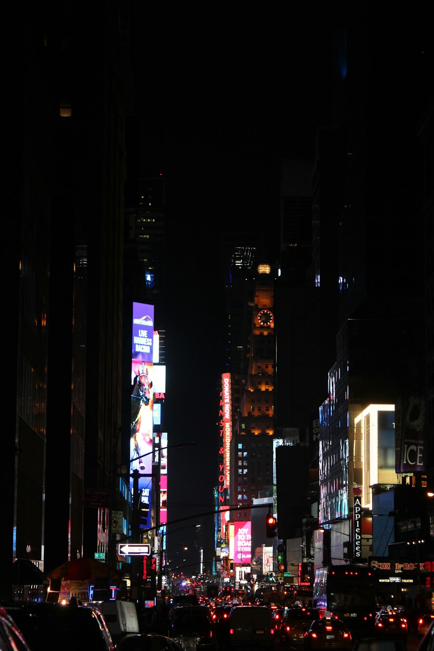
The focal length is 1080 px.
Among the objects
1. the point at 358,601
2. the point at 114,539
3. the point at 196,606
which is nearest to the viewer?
the point at 196,606

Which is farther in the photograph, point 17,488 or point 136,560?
point 136,560

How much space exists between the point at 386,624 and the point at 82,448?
101 feet

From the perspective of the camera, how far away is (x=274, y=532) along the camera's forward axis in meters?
52.2

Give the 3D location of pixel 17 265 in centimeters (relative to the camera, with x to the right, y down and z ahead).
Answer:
(-814, -243, 4434)

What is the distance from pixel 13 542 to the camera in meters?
42.7

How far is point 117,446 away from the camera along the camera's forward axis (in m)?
48.7

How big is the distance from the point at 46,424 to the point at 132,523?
7.22m

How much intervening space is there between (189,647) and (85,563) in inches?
192

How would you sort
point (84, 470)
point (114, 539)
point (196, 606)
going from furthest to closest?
1. point (84, 470)
2. point (114, 539)
3. point (196, 606)

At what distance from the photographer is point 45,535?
6017 centimetres

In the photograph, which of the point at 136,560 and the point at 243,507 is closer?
the point at 243,507

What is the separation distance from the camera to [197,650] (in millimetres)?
40477

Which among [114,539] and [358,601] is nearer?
[114,539]

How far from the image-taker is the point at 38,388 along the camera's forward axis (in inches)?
2042

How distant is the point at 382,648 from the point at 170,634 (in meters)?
33.4

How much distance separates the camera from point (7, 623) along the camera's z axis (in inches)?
208

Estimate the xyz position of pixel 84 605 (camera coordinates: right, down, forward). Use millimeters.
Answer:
(-1491, 3160, 12200)

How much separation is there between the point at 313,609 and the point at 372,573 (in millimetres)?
7495

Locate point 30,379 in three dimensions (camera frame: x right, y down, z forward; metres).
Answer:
(-8.43, 2.43, 49.00)

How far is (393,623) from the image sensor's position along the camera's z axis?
4713 cm

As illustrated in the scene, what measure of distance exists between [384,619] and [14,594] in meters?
16.2

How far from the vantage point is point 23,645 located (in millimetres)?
5650
